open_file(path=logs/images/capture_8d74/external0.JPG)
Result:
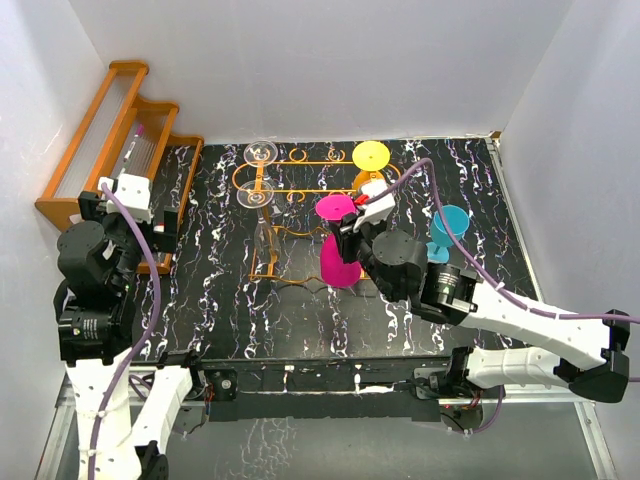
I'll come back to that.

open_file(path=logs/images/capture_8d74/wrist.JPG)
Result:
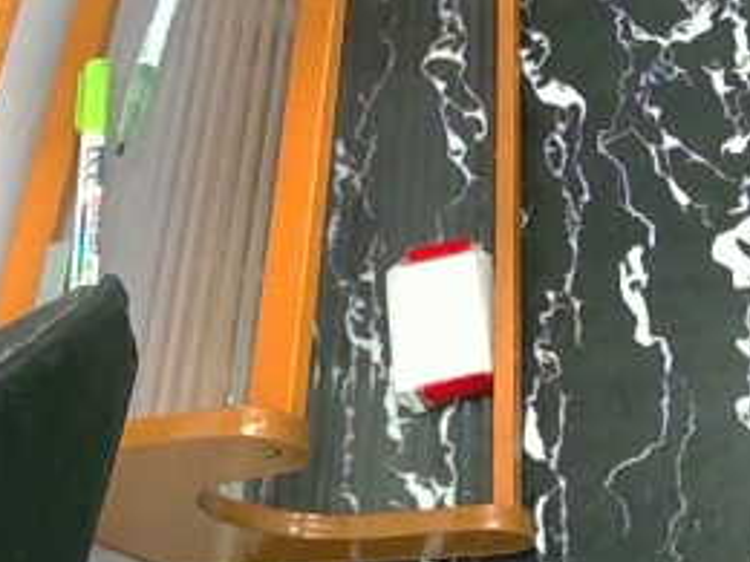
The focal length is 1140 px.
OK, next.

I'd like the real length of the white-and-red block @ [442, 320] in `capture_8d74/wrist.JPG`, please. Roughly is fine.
80 millimeters
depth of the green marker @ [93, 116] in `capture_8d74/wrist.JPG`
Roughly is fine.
493 millimeters
